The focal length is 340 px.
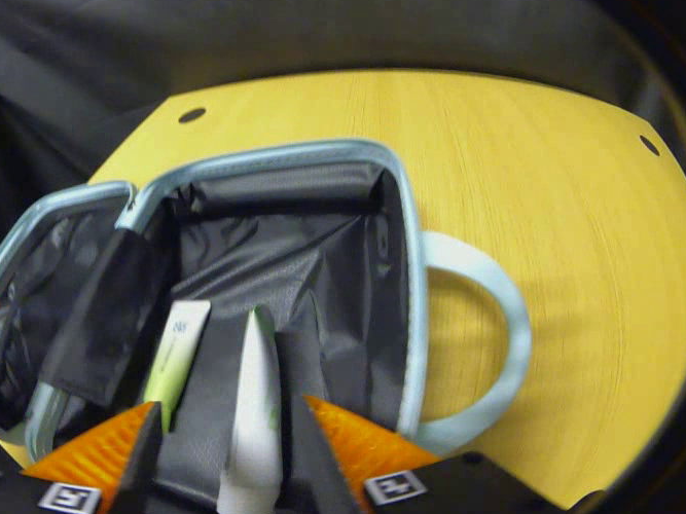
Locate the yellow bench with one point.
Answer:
(570, 224)

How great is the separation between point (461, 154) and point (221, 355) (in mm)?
356

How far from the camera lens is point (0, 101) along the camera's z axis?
0.352 m

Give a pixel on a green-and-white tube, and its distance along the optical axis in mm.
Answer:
[176,361], 218 mm

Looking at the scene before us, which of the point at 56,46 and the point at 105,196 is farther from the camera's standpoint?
the point at 56,46

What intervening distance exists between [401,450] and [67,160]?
0.915 m

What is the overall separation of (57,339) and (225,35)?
1.855 feet

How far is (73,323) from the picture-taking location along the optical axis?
165 mm

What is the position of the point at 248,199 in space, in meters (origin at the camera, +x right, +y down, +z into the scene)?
(-0.083, -0.059, 0.282)

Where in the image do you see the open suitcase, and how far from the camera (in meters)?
[281,224], 0.298 meters

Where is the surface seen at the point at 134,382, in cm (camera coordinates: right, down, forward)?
(-15.7, 11.7, 20.3)

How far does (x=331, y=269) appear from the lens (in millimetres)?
271

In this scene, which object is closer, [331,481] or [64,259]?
[331,481]

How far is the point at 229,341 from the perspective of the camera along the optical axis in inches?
9.44

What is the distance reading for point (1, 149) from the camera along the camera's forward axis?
386 mm

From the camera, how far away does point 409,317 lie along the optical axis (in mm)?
173

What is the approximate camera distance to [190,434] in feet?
0.631

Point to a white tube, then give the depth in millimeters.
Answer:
(254, 437), 143 millimeters

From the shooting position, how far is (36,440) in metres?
0.116

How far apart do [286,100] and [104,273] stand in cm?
42.5

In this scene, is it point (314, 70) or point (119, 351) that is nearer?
point (119, 351)
